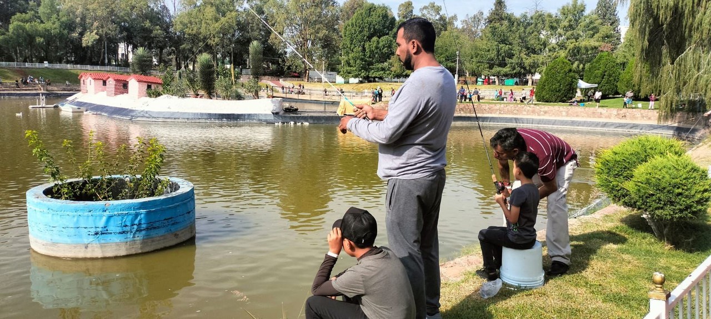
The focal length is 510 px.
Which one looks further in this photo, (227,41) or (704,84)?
(227,41)

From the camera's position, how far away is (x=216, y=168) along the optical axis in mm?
12422

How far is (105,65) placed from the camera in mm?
75250

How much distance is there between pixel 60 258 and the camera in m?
5.84

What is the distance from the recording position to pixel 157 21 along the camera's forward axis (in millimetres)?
74812

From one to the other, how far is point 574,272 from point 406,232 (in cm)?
243

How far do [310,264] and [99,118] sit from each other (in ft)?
83.5

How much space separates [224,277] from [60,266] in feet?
6.13

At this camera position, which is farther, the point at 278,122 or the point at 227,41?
the point at 227,41

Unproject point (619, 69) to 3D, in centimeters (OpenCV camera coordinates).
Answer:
(2140, -734, 4122)

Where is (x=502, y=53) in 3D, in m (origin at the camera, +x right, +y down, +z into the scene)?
(17.84, -12.83, 61.53)

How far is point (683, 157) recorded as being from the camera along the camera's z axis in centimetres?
565

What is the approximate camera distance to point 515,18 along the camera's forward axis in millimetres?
67062

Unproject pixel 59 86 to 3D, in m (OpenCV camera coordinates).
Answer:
(-33.26, -8.17, 57.09)

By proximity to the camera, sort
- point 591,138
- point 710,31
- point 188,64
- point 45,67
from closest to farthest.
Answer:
point 710,31 → point 591,138 → point 45,67 → point 188,64

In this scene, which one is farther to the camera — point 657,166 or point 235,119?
point 235,119

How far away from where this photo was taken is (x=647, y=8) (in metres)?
17.9

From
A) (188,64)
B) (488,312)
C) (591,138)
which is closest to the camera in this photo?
(488,312)

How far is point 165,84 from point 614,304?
104 ft

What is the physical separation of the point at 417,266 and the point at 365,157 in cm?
1217

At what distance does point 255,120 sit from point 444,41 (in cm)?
4354

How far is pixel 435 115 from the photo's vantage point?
10.1 ft

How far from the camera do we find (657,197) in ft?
17.6
